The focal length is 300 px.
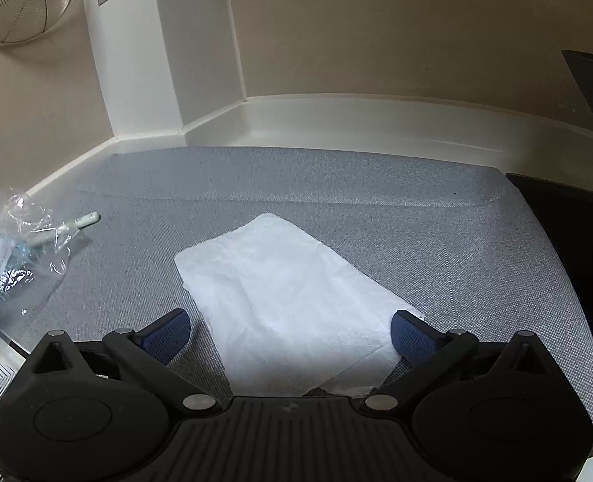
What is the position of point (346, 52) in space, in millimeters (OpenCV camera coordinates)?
(69, -252, 356)

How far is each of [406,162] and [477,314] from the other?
0.18 meters

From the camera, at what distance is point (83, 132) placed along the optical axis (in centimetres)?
34.6

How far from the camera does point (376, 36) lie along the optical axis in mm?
328

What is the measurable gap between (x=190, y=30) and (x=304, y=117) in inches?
8.09

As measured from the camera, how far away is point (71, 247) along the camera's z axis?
249 millimetres

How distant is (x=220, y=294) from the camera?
0.19 m

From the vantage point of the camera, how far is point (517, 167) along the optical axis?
33.3cm

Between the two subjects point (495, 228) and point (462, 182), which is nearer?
point (495, 228)

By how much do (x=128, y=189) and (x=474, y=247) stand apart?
0.34 meters

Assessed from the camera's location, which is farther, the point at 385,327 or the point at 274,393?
the point at 385,327

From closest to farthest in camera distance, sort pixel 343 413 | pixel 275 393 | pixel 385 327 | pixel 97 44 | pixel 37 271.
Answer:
pixel 343 413
pixel 275 393
pixel 385 327
pixel 37 271
pixel 97 44

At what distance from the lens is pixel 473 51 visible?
0.29 m

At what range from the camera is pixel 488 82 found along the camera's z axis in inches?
12.00

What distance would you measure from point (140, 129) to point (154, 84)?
0.246ft

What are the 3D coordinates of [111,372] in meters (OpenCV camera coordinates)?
(-0.057, 0.041, 0.078)

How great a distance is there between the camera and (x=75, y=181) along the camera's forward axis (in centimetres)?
33.9
